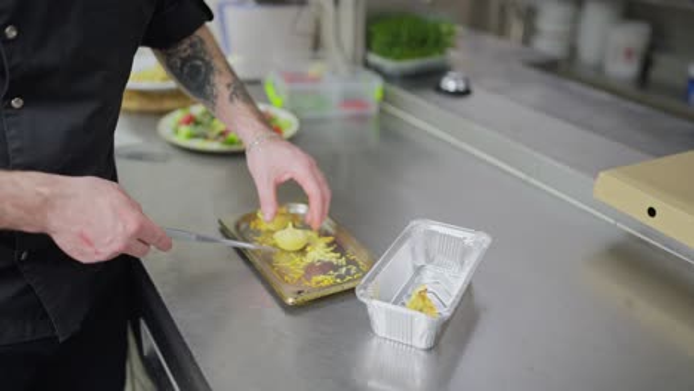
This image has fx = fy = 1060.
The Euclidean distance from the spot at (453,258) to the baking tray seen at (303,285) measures 0.22 meters.
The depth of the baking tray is 1.42 meters.
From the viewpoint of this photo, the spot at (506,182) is 1.76 meters away.
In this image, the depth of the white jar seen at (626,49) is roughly 2.91 meters.
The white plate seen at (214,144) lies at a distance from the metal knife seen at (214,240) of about 0.42 meters.
